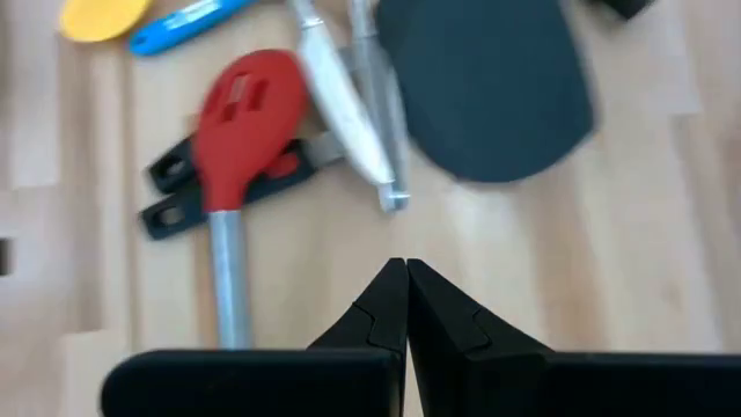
[request] lateral offset of the blue spoon from the gripper fingers?
A: right 5.1 in
B: left 5.1 in
[reply] B
[request] pointing at the steel-handled utensil at (252,110): required horizontal and vertical move
A: left 3.0 in, then down 1.4 in
B: right 3.0 in, then up 1.4 in
C: left 3.0 in, then up 1.4 in
D: right 3.0 in, then down 1.4 in
[reply] C
[request] on the wrist cam picture how far up or down is the blue spoon from where the fingers aim
A: down 3.5 in
B: up 3.5 in
[reply] B
[request] What is the forward (approach-axis) distance from the jaw tips to the blue spoon?
A: 7.4 in
B: 13.1 in
[reply] A
[request] What forward distance along the tool axis separates the fingertips from the steel-handled utensil at (252,110)?
A: 8.5 in
B: 4.5 in
[reply] B
